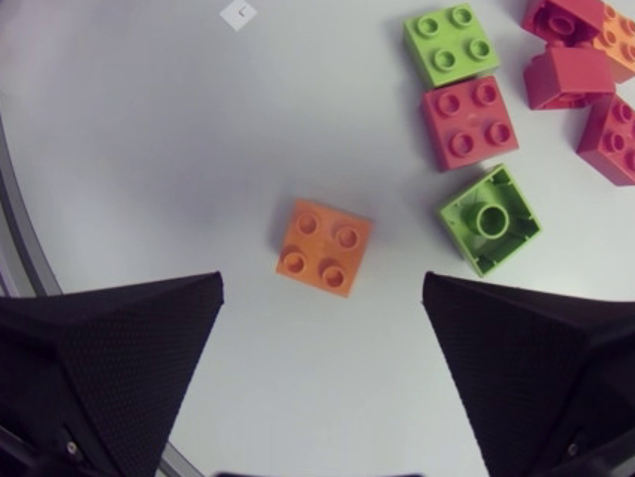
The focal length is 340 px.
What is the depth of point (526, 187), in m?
0.134
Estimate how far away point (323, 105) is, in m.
0.150
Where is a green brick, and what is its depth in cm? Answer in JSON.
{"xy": [490, 219], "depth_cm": 12.2}
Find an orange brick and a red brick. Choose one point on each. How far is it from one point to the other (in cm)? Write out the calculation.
Orange brick: at (321, 247), depth ≈ 12.9 cm
Red brick: at (469, 120), depth ≈ 12.1 cm
Offset in the image plane ≈ 7.5 cm
Depth offset = 12.9 - 12.1 = 0.8 cm
Straight-line distance = √(offset in the image plane² + depth offset²) = √(7.5² + 0.8²) = 7.5 cm
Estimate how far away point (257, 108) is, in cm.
15.6
